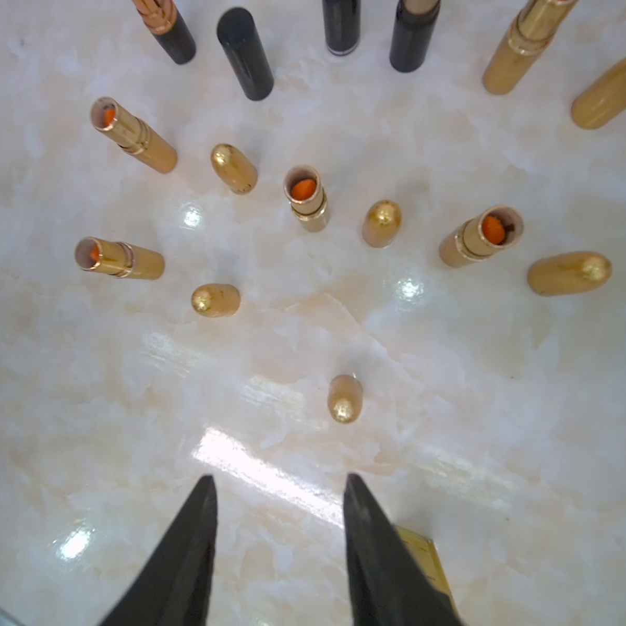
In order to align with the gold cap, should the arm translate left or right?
right
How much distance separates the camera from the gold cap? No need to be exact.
It's about 17 centimetres away.
